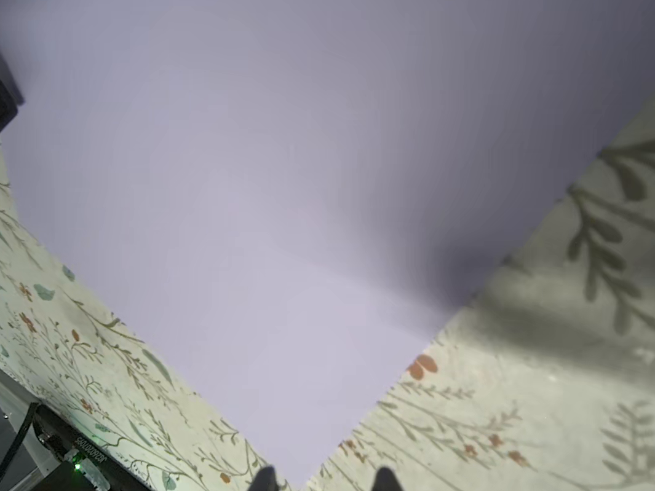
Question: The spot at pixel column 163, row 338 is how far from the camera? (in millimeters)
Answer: about 199 millimeters

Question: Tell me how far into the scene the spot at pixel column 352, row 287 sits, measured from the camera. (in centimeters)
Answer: about 11.8 centimeters

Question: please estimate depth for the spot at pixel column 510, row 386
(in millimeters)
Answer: about 105 millimeters

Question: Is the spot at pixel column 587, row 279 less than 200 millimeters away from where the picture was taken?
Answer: yep

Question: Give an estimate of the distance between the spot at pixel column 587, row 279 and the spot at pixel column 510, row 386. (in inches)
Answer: about 1.4 inches

